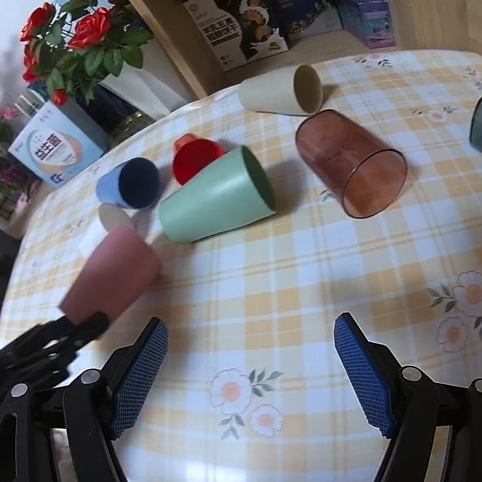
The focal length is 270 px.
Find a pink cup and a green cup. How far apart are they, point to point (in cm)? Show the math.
Pink cup: pixel (117, 273), depth ~ 22.6 cm
Green cup: pixel (231, 194), depth ~ 22.2 cm
Gap in the image plane ~ 12.5 cm
Depth gap = 22.6 - 22.2 = 0.4 cm
Total distance = sqrt(gap in the image plane**2 + depth gap**2) = sqrt(12.5**2 + 0.4**2) = 12.5 cm
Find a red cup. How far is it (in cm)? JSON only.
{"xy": [195, 153], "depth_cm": 29.8}
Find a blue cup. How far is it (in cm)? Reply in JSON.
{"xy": [132, 184], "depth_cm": 33.0}
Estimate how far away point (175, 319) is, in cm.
25.4
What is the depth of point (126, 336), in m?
0.268
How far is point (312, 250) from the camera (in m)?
0.229
